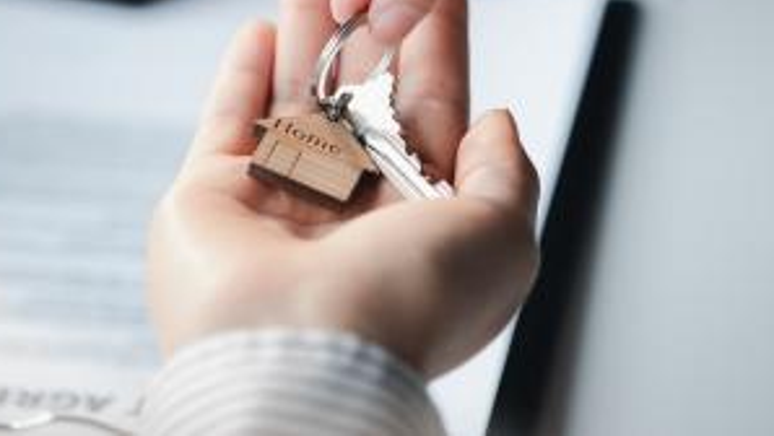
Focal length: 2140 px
Work out whether the spot at (x=731, y=102) or the house-shaped keychain at (x=310, y=157) is the more distant one.
spot at (x=731, y=102)
Which is at less depth: the key ring at (x=331, y=63) or the spot at (x=359, y=310)?
spot at (x=359, y=310)
depth of the spot at (x=658, y=323)
I need it in centimetres.
60.1
Could you work out the distance between the house-shaped keychain at (x=310, y=157) and the spot at (x=731, y=102)? I need it in centimetres.
19.8
Estimate the camera's range to the spot at (x=448, y=92). I need it in centimetres.
58.3
